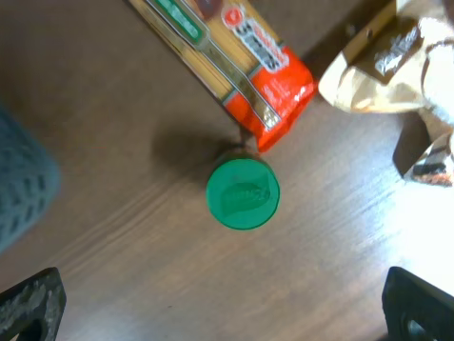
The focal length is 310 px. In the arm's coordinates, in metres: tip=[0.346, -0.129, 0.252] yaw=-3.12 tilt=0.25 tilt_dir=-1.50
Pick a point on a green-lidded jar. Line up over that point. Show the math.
Green-lidded jar: pixel (244, 193)
Spot straight below the gripper: (229, 174)
Error right in the picture ≈ 0.013 m
Error up in the picture ≈ -0.017 m
Picture right, in the arm's axes = (cos(yaw), sin(yaw)) = (cos(-3.12), sin(-3.12)) = (-1.000, -0.022)
Picture up, in the arm's axes = (-sin(yaw), cos(yaw)) = (0.022, -1.000)
Move = error right * picture right + error up * picture up = 0.013 * (-1.000, -0.022) + (-0.017) * (0.022, -1.000) = (-0.013, 0.017) m
Goal = tip + move = (0.346, -0.129) + (-0.013, 0.017) = (0.333, -0.112) m
Distance to move = sqrt((-0.013)^2 + 0.017^2) = 0.021 m
Lined up already (within 0.02 m)? 0.021 >= 0.02, so no
